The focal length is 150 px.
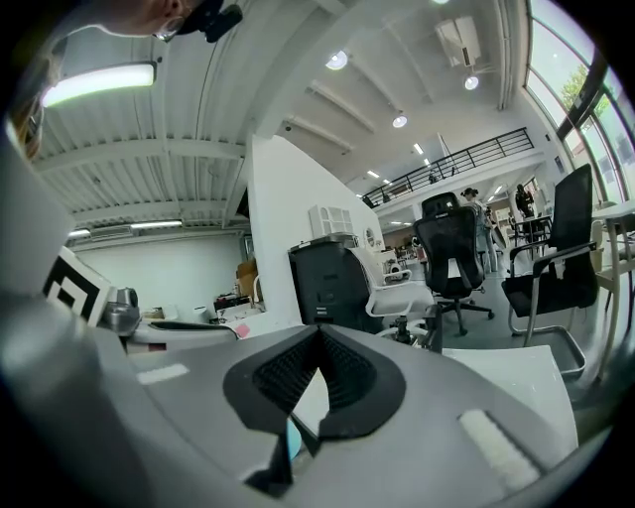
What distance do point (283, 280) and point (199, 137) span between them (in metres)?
2.039

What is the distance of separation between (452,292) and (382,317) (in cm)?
72.1

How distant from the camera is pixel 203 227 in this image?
3.694 m

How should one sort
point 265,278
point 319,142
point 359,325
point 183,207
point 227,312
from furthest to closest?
point 319,142 > point 183,207 > point 227,312 > point 265,278 > point 359,325

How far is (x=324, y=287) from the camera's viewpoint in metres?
1.182

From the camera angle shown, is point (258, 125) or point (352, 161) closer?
point (258, 125)

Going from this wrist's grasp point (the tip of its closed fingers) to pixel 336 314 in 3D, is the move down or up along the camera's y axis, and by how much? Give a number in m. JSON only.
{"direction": "down", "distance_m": 0.441}

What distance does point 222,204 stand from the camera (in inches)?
117.54

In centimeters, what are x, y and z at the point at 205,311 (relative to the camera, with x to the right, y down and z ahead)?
(-311.5, 162.3, 335.4)

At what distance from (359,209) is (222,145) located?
341.0cm

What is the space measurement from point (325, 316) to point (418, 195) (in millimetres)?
5398

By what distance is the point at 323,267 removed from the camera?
46.79 inches

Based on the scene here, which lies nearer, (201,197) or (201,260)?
(201,197)

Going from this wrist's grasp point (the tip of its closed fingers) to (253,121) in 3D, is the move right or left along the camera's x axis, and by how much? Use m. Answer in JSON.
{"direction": "left", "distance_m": 0.769}

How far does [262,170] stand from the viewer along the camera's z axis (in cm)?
133.3

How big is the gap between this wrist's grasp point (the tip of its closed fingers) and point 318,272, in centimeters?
111.1

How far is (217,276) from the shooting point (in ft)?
12.656

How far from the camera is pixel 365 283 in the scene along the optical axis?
4.207 feet

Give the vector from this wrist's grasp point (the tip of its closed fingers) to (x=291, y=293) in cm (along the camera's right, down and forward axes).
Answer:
(-25.1, 31.9, 119.5)

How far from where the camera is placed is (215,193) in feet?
8.582

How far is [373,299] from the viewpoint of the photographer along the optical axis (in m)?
1.006

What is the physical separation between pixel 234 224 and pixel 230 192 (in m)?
1.864

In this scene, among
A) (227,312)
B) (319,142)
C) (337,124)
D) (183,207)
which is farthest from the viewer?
(319,142)

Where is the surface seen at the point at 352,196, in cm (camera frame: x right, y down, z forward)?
(90.7, -151.8, 395.3)

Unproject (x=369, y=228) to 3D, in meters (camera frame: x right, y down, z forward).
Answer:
(1.366, -0.634, 3.977)

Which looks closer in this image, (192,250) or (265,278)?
(265,278)

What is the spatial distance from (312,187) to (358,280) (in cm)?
245.9
